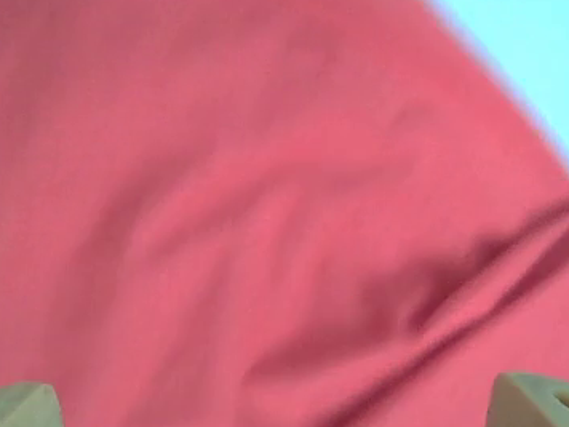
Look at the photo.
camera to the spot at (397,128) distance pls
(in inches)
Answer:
9.4 in.
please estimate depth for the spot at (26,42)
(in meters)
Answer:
Somewhere near 0.166 m.
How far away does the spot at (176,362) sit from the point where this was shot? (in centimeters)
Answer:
Estimated at 20.8 cm.
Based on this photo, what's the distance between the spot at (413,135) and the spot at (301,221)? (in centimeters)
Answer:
Approximately 5.8 cm.
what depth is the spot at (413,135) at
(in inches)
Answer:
I'd estimate 9.5 in.
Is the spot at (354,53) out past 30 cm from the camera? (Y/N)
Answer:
N
